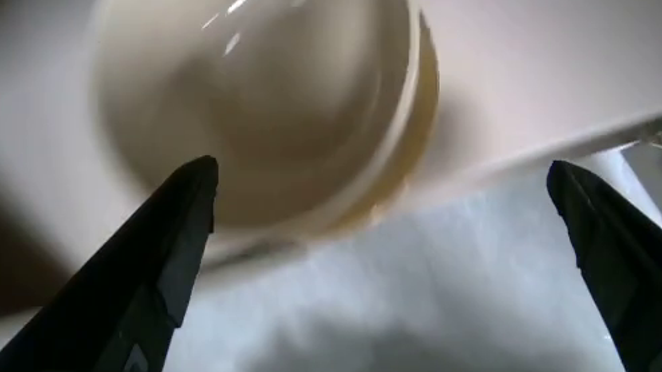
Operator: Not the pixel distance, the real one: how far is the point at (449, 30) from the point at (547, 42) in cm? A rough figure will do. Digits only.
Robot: 5
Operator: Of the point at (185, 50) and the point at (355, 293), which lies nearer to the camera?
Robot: point at (185, 50)
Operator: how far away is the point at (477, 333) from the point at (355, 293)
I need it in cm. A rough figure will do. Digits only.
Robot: 19
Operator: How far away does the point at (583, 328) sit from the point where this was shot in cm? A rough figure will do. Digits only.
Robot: 56
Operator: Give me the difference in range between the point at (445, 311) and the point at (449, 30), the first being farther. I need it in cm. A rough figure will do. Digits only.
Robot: 39
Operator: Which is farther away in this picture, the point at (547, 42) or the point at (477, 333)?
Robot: point at (477, 333)
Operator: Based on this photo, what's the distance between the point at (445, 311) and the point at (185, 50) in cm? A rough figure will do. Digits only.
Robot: 52
